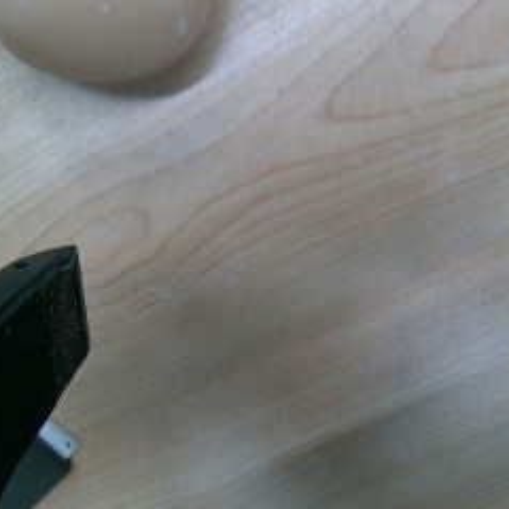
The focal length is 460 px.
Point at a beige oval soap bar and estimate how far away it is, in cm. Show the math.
Position in the image: (98, 34)
Endpoints: (3, 42), (194, 42)
Apparent span = 194 - 3 = 191 px
Actual span: about 4.1 cm
Depth = focal length * actual span / apparent span = 460 * 4.1 / 191 = 9.9 cm
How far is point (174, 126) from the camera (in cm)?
11.7
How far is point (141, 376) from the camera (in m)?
0.129
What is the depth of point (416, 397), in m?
0.127
